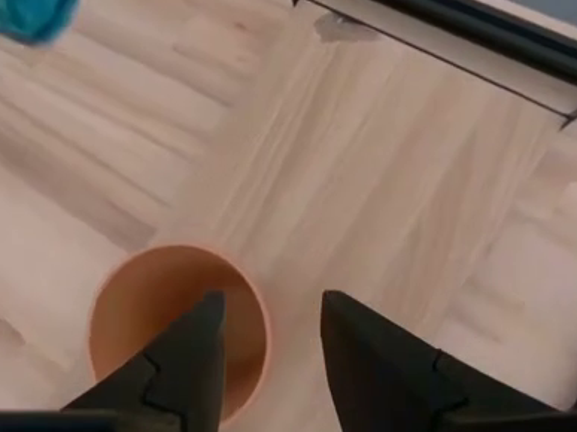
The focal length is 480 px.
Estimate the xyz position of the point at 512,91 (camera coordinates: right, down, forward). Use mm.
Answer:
(145, -81, 332)

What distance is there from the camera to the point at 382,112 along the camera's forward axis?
33.8cm

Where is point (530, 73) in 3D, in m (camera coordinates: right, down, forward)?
(0.176, -0.105, 0.375)

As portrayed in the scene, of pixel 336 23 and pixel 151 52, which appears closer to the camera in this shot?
pixel 336 23

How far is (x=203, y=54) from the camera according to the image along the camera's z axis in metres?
0.41

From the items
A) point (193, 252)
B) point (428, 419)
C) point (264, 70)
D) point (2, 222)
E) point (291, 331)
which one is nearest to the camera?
point (428, 419)

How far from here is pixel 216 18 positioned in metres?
0.41

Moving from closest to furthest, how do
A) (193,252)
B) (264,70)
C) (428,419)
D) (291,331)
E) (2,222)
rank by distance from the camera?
(428,419) < (193,252) < (291,331) < (264,70) < (2,222)

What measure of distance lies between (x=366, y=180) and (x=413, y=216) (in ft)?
0.13

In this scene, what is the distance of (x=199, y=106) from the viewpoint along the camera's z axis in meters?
0.40

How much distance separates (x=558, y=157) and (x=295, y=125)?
188 millimetres

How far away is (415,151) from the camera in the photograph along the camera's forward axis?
33.2 cm

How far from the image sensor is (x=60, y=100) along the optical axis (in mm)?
413

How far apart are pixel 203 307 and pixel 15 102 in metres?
0.42

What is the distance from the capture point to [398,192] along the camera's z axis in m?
0.33

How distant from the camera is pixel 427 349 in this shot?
0.08 meters

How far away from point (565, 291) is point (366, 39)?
8.73 inches

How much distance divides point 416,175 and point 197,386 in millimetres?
285

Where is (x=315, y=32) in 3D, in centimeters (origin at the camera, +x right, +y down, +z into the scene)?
(1.8, -13.3, 35.3)

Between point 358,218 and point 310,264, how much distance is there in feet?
0.14

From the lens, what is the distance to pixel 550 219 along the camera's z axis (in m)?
0.36

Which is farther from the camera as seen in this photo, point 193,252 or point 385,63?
point 385,63

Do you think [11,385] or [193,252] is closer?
[193,252]
